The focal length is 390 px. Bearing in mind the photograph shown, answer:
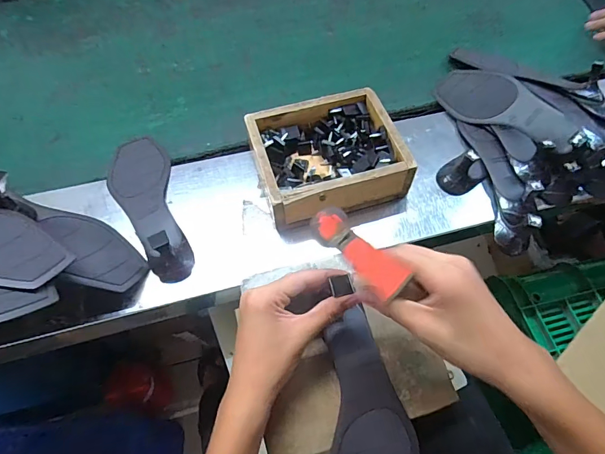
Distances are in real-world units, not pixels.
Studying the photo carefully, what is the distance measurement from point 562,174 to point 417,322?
34.8 centimetres

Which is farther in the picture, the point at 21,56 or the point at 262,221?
the point at 21,56

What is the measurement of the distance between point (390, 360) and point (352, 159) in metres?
0.256

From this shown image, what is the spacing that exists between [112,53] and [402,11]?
0.551 m

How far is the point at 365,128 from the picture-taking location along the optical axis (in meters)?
0.522

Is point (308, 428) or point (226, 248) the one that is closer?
point (308, 428)

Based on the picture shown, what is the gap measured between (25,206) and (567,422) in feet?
1.718

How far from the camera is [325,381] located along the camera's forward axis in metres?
0.367

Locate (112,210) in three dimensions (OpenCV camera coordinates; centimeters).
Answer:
(-24.2, -2.0, 50.6)

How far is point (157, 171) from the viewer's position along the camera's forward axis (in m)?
0.537

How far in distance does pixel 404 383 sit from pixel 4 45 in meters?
0.930

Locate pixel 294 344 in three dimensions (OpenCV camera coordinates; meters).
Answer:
(-0.006, 0.100, 0.328)

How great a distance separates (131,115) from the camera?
25.37 inches

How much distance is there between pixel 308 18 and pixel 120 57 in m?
0.351

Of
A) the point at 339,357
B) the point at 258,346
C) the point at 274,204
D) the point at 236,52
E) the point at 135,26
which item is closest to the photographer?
the point at 258,346

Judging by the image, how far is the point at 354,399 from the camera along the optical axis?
363 mm

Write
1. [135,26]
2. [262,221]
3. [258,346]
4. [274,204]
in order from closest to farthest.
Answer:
[258,346] → [274,204] → [262,221] → [135,26]

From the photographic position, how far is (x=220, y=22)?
720 mm

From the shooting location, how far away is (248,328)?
32.9 centimetres

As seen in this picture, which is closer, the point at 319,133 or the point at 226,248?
the point at 226,248

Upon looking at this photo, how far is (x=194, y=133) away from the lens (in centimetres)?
61.1

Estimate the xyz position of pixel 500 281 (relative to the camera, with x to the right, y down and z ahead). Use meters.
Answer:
(0.355, 0.098, 0.675)

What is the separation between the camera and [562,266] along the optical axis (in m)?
0.685
